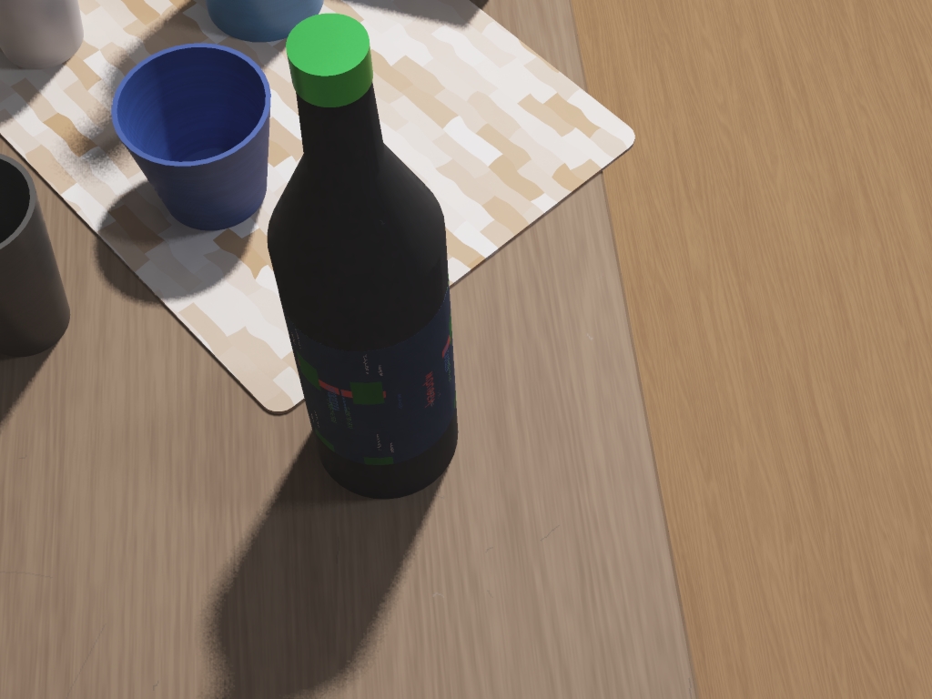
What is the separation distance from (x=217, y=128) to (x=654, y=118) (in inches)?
41.35

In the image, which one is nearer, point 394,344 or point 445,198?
point 394,344

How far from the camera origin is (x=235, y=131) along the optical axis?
0.862m

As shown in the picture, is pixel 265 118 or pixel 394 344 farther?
pixel 265 118

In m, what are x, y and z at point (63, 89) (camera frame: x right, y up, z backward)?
(-0.250, 0.161, -0.907)

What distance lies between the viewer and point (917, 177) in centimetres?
177.2

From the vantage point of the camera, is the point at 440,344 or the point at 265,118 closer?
the point at 440,344

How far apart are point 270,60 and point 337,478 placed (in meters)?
0.297

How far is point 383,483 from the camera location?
745mm

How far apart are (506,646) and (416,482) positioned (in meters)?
0.096

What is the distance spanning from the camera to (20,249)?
73.0cm

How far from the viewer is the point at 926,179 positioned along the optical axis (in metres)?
1.771

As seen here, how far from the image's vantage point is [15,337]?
2.590 feet

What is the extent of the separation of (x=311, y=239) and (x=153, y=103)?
287 millimetres

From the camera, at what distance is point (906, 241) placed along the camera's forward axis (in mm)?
1725

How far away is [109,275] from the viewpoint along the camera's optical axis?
838 mm

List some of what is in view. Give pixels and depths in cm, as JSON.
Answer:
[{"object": "cup", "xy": [196, 125], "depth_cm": 86.0}]

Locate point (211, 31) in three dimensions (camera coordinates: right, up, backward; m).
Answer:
(-0.162, 0.202, -0.929)
